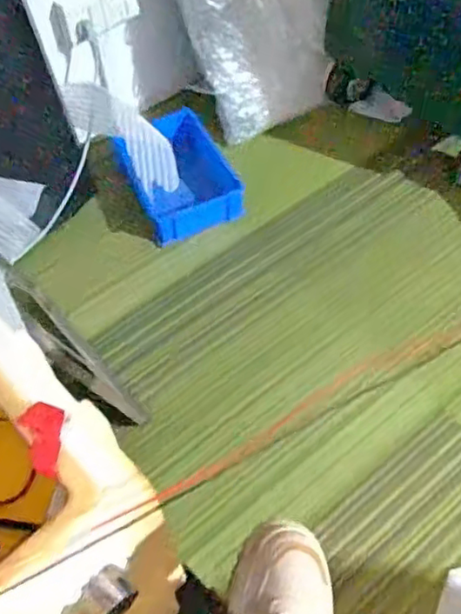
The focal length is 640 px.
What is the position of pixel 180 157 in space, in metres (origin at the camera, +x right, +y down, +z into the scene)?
(-0.105, -0.312, 1.322)

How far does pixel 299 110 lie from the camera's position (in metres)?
1.575

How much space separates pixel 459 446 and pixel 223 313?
1.477 ft

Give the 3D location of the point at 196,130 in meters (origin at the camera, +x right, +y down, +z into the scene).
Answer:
(-0.073, -0.377, 1.347)

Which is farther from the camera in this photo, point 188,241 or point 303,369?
point 188,241

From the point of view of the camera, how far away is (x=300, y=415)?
1.052m

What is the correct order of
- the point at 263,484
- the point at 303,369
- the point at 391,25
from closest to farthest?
the point at 263,484, the point at 303,369, the point at 391,25

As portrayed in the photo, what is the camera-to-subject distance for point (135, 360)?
1117mm

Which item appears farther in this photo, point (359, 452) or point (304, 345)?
point (304, 345)

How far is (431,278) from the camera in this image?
1.192 m

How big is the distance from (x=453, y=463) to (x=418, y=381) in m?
0.145

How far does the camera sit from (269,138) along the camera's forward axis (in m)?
1.453

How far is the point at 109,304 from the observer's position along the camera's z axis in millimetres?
1173

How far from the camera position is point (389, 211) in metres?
1.327

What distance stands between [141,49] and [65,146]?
1.079 feet

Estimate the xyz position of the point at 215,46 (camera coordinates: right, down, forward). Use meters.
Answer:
(-0.032, -0.553, 1.338)

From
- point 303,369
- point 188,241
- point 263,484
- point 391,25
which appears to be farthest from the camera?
point 391,25

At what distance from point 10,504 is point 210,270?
0.750 metres

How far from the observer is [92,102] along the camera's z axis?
1.327 m

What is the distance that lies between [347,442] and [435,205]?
57.1cm

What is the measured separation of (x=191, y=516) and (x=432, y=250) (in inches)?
26.88

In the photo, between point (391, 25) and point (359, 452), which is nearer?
point (359, 452)

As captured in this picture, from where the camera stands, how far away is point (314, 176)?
1447 mm
